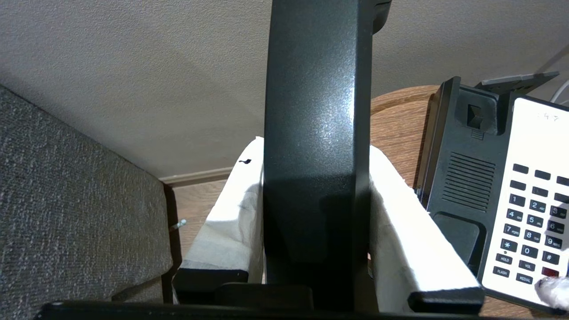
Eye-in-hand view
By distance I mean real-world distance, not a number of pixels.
As the crow flies, point (440, 57) to point (18, 141) is 60.3 cm.
In this image, the depth of point (137, 236) is roughly 59.1 cm.
The distance separating point (313, 169) and point (512, 19) is roughly 49.0 cm.
Looking at point (313, 169) and point (18, 141), the one further back is point (18, 141).
The camera is separated from point (512, 19) by 40.2 cm.
A string stretched from point (137, 236) to point (341, 162) would measure 61.5 cm.
Comparing point (341, 162) with point (553, 36), the object at greater depth is point (553, 36).
The camera is separated from point (440, 57) by 46.5 cm.
